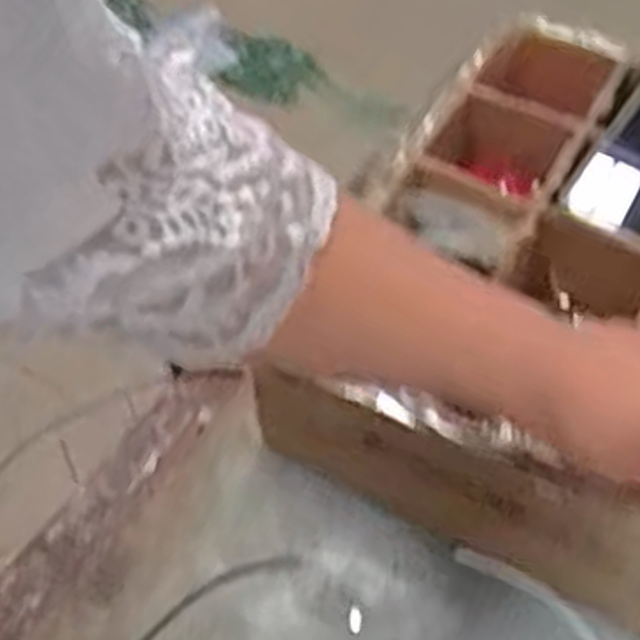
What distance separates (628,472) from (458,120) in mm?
314

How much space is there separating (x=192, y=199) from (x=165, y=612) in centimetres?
34.2

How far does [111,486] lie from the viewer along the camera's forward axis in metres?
0.66

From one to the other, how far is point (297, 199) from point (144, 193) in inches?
2.70

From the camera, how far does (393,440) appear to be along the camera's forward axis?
57.6 centimetres

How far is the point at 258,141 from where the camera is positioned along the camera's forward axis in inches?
14.17

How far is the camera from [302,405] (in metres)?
0.60

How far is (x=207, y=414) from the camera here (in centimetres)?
69.1

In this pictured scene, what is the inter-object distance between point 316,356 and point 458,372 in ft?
0.19

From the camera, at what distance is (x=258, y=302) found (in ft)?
1.23

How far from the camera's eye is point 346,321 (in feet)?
1.42

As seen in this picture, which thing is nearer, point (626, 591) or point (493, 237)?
point (626, 591)

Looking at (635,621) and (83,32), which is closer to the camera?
(83,32)

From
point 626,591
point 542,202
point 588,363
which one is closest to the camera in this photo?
point 588,363

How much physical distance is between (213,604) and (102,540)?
0.08m

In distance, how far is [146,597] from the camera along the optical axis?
611 mm

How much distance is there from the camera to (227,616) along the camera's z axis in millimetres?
604

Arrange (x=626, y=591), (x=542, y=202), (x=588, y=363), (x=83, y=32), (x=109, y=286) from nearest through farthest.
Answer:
(x=83, y=32) → (x=109, y=286) → (x=588, y=363) → (x=626, y=591) → (x=542, y=202)

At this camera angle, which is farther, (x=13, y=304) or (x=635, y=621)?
(x=635, y=621)

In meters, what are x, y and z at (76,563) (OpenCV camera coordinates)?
(-0.136, 0.136, 0.626)

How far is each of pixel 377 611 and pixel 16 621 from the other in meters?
0.20

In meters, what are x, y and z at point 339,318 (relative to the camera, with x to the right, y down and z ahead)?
(0.008, -0.001, 0.432)

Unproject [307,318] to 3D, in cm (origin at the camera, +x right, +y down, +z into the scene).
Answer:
(-0.5, -0.1, 43.4)
